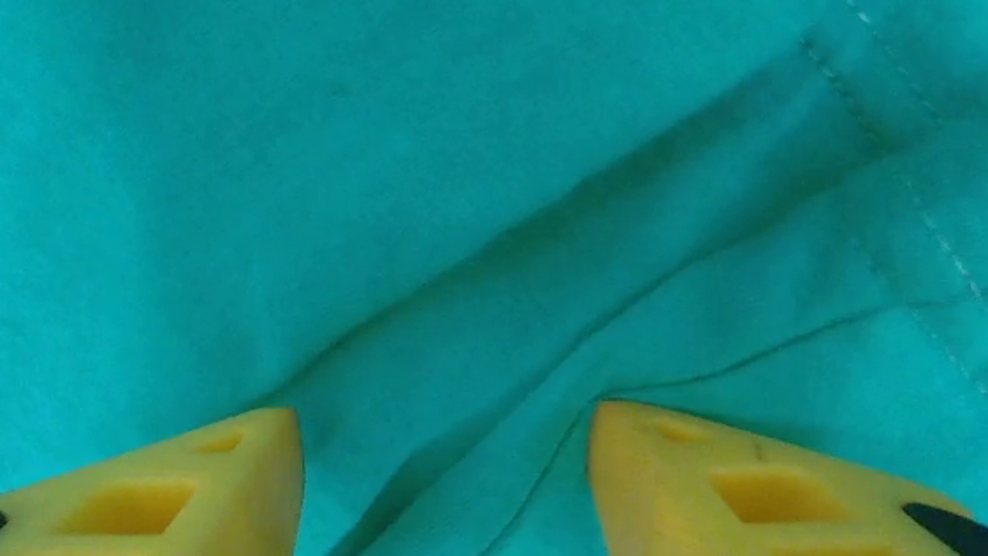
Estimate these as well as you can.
### how far forward along the gripper's axis is the cloth near 431,102 relative to the finger tips
(Unit: metres)
Measured along the approach axis, the fingertips are short of the cloth near 431,102 by 0.012 m.

### The cloth near 431,102: lateral and vertical shift needed to align the TCP in metres?
Relative to where the gripper currently aims, the cloth near 431,102 lies 0.003 m to the left and 0.044 m up.

